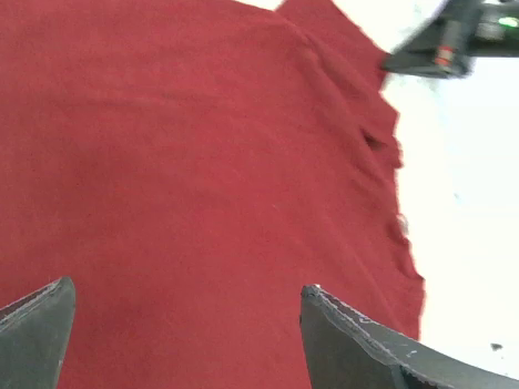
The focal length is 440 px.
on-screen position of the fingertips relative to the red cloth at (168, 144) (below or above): Below.
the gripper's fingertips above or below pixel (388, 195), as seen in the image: Below.
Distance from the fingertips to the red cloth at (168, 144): 26.0 cm.
